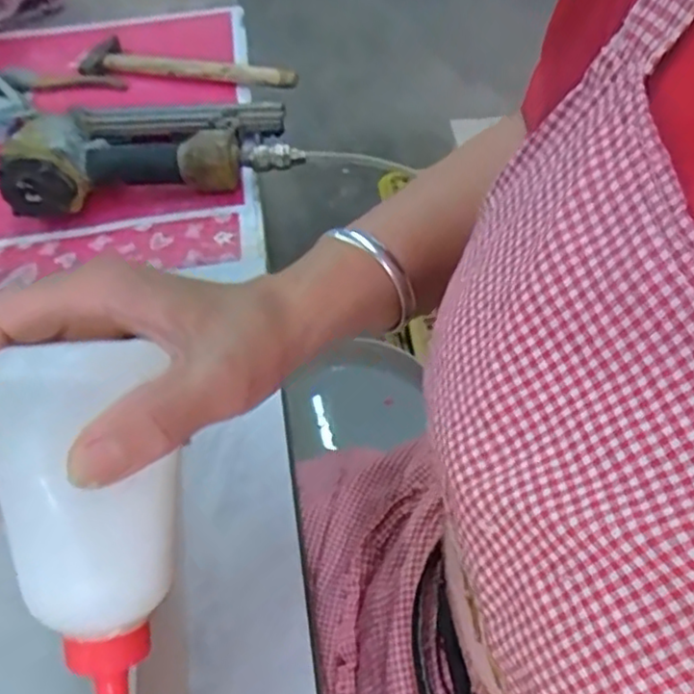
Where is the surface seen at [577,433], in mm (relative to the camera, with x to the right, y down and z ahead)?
(65, 24, 190)

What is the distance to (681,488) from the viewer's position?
160 millimetres

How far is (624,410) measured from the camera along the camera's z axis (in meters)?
0.182

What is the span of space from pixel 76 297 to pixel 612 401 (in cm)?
18.5

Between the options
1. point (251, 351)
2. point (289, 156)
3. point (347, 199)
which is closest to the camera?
point (251, 351)

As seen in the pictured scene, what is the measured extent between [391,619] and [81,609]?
21.3cm

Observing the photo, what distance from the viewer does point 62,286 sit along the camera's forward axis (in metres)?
0.252

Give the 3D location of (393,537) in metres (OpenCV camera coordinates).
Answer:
(0.033, 0.134, 0.480)

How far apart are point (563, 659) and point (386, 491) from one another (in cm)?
34.2

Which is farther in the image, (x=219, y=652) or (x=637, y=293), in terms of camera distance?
(x=219, y=652)

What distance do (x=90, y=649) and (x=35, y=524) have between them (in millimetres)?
52

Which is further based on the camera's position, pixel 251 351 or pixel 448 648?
pixel 448 648

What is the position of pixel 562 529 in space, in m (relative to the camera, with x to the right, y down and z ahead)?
(0.057, 0.048, 0.177)

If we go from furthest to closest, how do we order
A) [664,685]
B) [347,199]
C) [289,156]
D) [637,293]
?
[347,199] → [289,156] → [637,293] → [664,685]

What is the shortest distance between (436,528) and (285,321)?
19.4cm

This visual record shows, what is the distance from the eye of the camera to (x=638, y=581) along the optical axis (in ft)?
0.527

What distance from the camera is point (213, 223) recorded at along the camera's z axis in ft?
2.048

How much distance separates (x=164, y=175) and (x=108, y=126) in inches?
3.93

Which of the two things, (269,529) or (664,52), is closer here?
(664,52)

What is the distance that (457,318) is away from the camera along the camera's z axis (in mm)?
282

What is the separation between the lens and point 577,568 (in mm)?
175

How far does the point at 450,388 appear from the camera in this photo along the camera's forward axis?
0.904 feet

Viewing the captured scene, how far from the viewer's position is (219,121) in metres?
0.688
